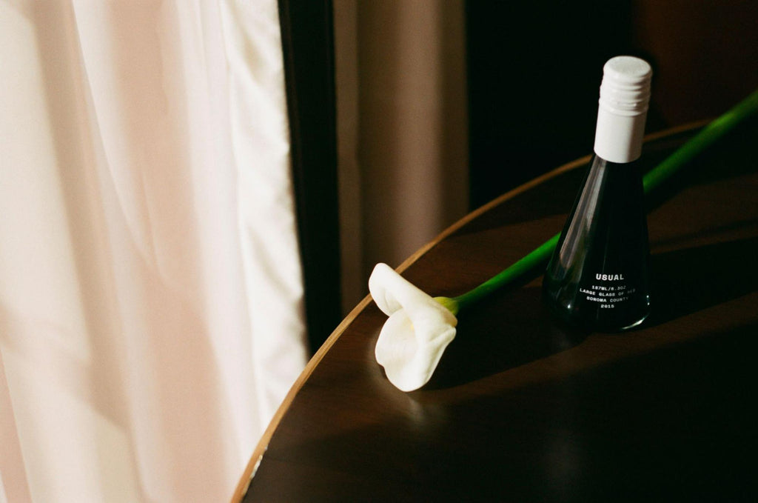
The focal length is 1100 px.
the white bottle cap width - 3 cm
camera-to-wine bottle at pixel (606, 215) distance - 67 cm
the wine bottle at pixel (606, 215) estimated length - 17 cm
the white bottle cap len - 6 cm
